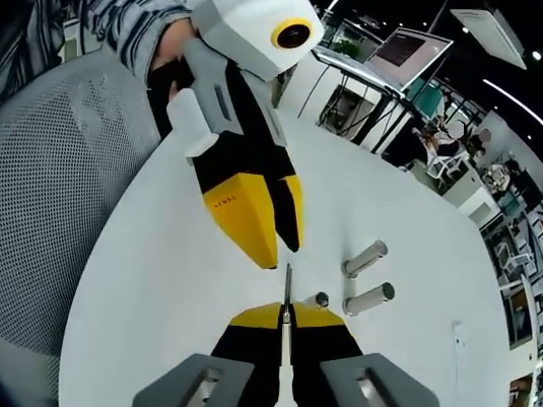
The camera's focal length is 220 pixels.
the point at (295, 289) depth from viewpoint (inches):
8.5
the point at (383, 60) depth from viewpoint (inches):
21.1
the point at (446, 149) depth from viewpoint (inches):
68.5
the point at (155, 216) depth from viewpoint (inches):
8.2
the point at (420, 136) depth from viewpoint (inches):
73.0
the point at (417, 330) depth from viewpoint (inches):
8.9
